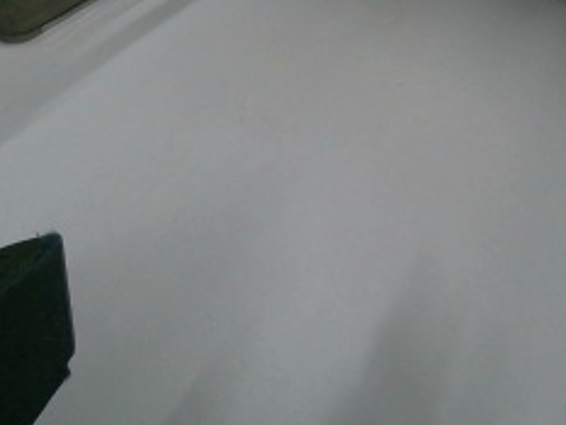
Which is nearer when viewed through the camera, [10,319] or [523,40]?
[10,319]

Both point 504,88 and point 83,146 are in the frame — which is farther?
point 504,88

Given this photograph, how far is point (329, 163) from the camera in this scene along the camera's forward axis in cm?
19.0

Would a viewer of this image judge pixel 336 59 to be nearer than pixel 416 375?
No

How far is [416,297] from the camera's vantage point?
0.16m

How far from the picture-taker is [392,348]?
149 millimetres

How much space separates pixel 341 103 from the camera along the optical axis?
0.694ft

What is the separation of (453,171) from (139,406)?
135mm

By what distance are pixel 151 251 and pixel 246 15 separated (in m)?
0.13

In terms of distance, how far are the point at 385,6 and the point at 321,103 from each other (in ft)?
0.28

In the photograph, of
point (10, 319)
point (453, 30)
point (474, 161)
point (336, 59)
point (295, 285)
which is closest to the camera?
point (10, 319)

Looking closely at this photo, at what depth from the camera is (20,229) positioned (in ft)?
0.51

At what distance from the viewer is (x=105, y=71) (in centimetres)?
20.3

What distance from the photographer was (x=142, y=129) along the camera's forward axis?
187 millimetres

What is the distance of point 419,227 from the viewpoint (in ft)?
0.58

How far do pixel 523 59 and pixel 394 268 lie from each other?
146mm

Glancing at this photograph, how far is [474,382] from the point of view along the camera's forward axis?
146 millimetres

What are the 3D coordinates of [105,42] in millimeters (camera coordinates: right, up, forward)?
(-72, 69, 213)

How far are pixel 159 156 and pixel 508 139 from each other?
5.42 inches

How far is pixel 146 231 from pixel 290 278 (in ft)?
0.15

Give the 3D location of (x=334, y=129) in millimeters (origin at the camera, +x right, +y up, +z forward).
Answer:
(19, 31, 202)

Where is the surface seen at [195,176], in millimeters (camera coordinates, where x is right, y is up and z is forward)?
(-29, 12, 178)

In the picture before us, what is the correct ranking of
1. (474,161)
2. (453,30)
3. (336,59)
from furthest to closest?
(453,30)
(336,59)
(474,161)
